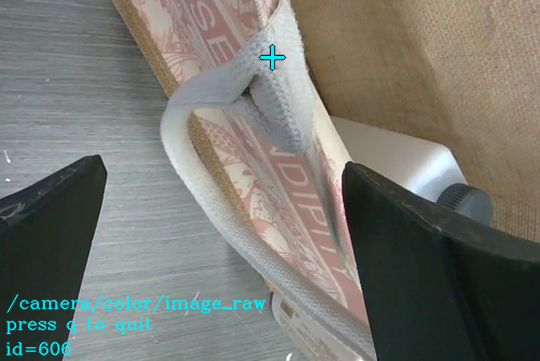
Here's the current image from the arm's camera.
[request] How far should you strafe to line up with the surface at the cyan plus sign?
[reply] right 0.013 metres
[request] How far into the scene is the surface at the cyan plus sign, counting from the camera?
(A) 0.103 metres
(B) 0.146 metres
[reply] A
